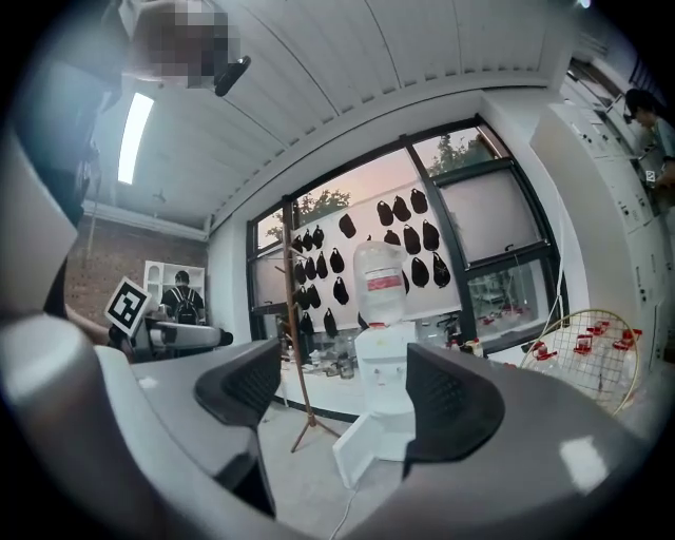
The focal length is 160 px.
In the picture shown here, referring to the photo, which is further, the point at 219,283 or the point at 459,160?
the point at 219,283

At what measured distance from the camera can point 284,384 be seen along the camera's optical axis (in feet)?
4.464

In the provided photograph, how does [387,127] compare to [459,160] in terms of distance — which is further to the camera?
[387,127]

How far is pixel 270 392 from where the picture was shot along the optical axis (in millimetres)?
69

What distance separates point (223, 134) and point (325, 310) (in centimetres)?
227.4

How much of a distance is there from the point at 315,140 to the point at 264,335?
2.669m

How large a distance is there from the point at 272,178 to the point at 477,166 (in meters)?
2.250

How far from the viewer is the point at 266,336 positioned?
2126mm

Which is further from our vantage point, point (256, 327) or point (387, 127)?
point (256, 327)

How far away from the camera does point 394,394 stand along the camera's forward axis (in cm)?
65.5

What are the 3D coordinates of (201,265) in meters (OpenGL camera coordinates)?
(-2.690, 0.005, -2.507)

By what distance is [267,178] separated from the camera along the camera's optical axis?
1830mm

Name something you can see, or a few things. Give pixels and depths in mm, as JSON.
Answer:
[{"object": "dispenser", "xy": [385, 369], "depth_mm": 701}]

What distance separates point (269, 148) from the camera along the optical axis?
1.602 meters

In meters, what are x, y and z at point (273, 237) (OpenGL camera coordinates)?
(-0.975, 0.398, -2.175)

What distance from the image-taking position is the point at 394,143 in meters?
1.484

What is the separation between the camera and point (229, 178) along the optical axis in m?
1.849

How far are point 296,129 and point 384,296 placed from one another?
1966mm
